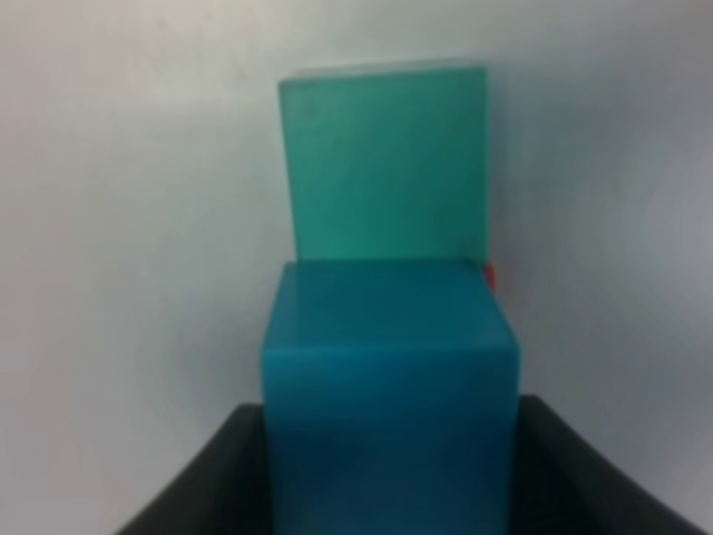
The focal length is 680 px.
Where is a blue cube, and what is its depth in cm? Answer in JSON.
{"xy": [392, 356], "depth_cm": 10.7}
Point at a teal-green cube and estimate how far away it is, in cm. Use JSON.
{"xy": [362, 190], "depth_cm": 13.6}
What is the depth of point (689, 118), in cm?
15.7
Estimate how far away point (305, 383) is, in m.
0.108
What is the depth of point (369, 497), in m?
0.115
